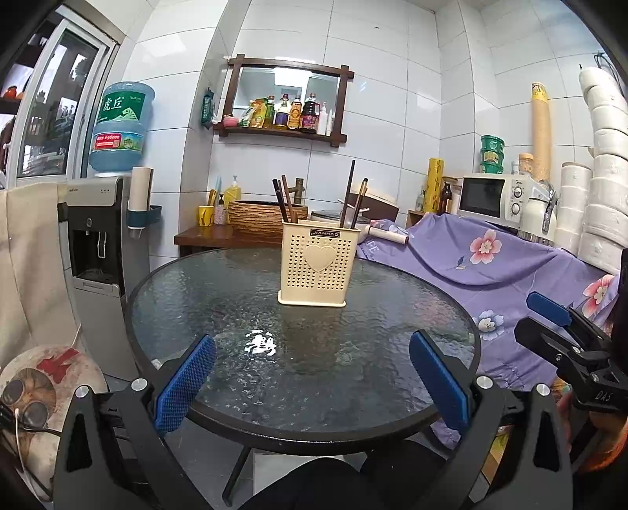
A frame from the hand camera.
**Question:** Please tell me whether point <431, 100> or point <398, 394> is farther from the camera.
**Answer:** point <431, 100>

**Question:** Is point <298, 427> nearer the camera than point <284, 93> is?
**Answer:** Yes.

**Question:** How do point <418, 110> and point <345, 439> compare, which is closer to the camera?
**Answer:** point <345, 439>

**Question:** Where along the depth axis is point <311, 78>, counting from the camera? (Unit: cm) Leave out the unit.
**Answer:** 117.1

